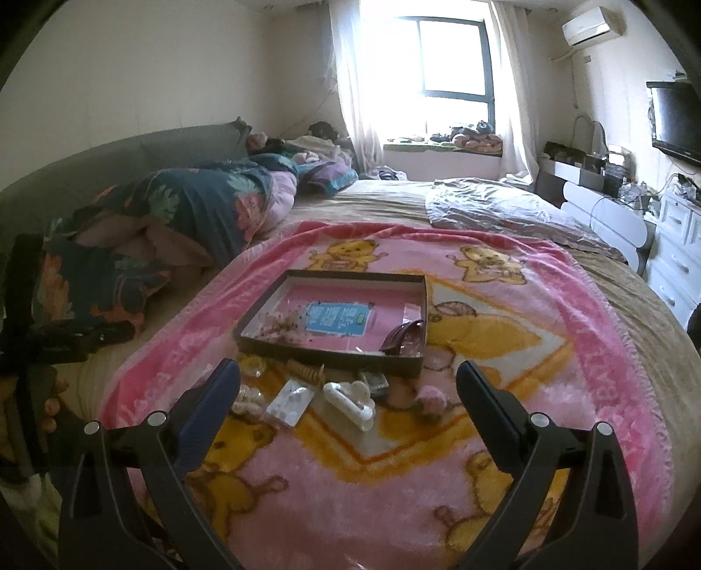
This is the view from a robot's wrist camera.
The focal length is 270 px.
What is the distance between the camera and the pink bear blanket @ (351, 456), in centimeters?
Answer: 25.0 cm
The blue card @ (339, 318) or the grey cloth @ (504, 206), which one's closer?
Answer: the blue card
What's the range from the camera to the point at (294, 217), in centimeters?
Answer: 110.6 cm
